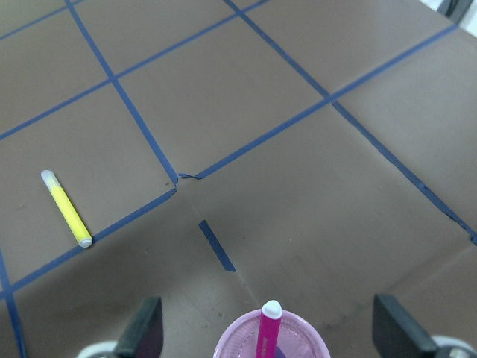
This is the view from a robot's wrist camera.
Along the line the hand is pointing, how far ahead of the fingertips does the pink pen at 270,317 lie?
A: 3.5 in
B: 5.3 in
A
Should the end effector go left or right so it's aligned with the pink pen at 270,317?
A: left
B: right
B
